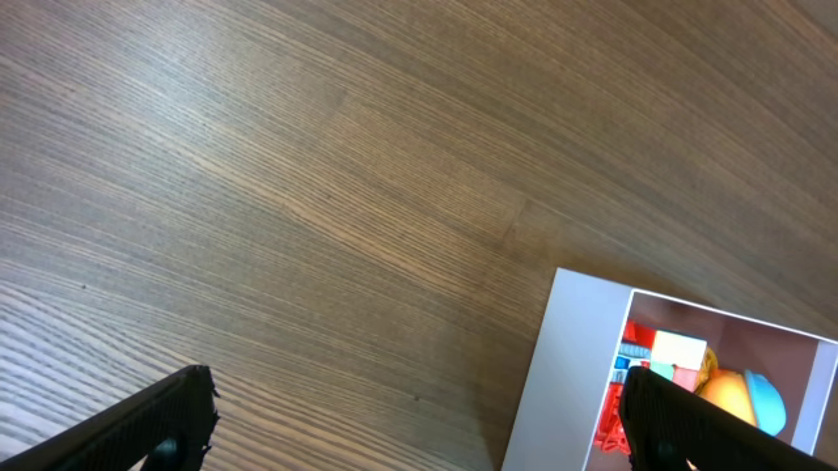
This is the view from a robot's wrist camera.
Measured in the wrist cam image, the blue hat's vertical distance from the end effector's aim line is 19 centimeters down.
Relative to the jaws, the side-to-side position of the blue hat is 28 centimeters to the right.
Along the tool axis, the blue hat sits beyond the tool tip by 17 centimeters.
